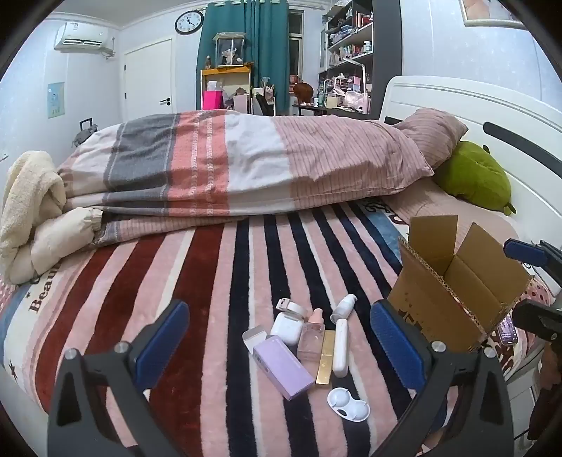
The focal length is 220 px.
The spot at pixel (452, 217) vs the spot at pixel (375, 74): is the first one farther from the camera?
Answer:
no
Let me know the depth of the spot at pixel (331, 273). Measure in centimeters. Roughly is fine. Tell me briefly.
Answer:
Looks like 41 centimeters.
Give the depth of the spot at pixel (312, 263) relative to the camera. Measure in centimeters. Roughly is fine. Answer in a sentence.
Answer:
Its depth is about 44 centimeters.
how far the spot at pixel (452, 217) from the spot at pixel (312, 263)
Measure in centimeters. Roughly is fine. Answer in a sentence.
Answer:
I'd say 29 centimeters.
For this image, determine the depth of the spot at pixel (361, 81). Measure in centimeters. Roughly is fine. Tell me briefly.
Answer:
151 centimeters, roughly.
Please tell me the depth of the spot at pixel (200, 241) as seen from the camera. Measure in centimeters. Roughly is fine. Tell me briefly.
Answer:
49 centimeters or so.
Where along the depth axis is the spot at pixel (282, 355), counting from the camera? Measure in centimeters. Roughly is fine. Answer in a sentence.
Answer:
It's 25 centimeters away.
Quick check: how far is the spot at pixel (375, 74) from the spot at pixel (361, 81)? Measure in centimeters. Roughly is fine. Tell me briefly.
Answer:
Best guess: 52 centimeters.
